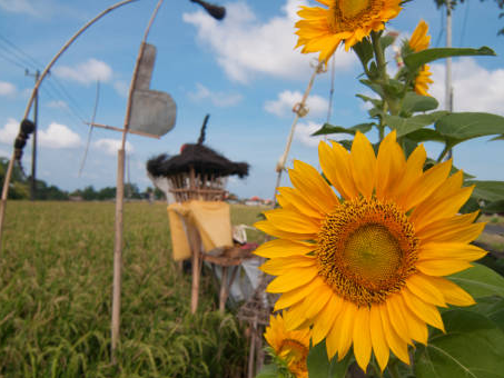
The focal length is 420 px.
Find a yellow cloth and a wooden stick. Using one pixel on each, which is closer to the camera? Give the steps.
Yellow cloth: at (203, 222), depth ≈ 336.6 cm
Wooden stick: at (118, 260), depth ≈ 269.3 cm
Compare the depths: 269.3 < 336.6
Closer: wooden stick
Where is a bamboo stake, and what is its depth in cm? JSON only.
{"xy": [26, 113], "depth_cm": 284.2}
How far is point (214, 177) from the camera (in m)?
3.667
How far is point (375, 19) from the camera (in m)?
1.022
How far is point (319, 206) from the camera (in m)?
0.980
